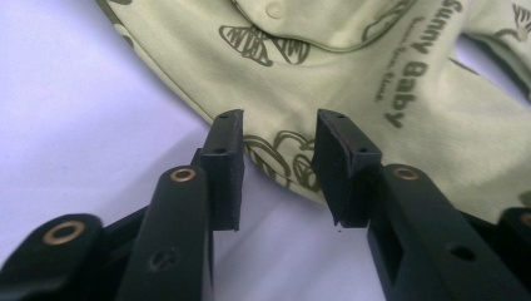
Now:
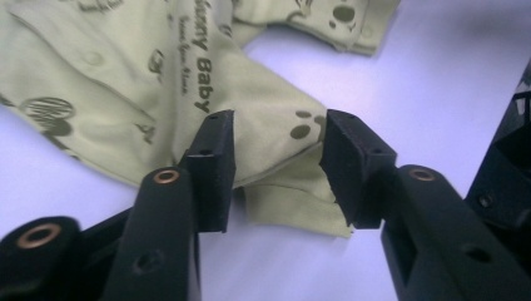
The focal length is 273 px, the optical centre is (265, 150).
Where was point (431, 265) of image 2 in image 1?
on the gripper
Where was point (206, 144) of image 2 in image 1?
on the gripper
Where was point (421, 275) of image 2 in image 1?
on the gripper
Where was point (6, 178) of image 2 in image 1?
[35, 55]
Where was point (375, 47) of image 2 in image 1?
out of view
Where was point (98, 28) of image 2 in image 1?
out of view
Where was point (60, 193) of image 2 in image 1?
[107, 89]
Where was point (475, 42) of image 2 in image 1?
out of view
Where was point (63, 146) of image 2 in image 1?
[120, 24]
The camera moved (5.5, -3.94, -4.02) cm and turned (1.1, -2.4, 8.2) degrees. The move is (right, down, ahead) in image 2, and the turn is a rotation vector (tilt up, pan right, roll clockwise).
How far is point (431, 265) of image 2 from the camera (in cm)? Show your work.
In image 1: it moves with the camera, so can't triangulate
Estimated depth ≈ 5.5 cm
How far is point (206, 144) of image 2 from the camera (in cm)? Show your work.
In image 1: it moves with the camera, so can't triangulate
Estimated depth ≈ 8.6 cm
